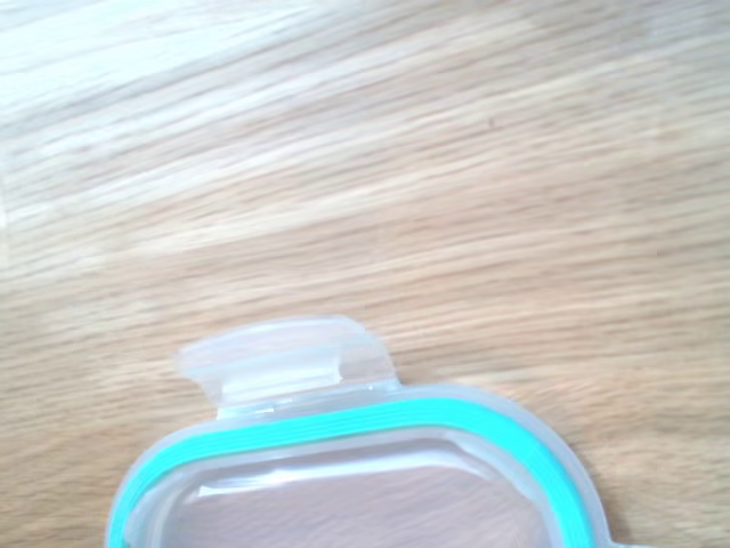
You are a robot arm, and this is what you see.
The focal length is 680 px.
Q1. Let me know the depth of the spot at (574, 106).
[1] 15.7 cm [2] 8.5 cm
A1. 1

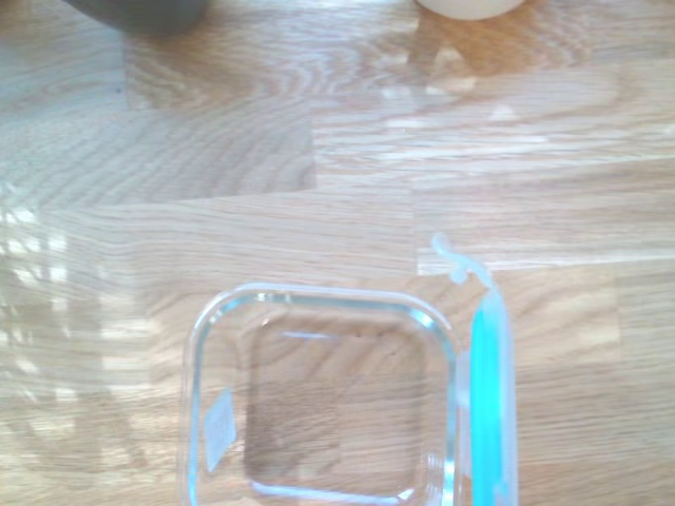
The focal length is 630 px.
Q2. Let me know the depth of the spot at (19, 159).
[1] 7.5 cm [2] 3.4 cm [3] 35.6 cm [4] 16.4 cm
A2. 3

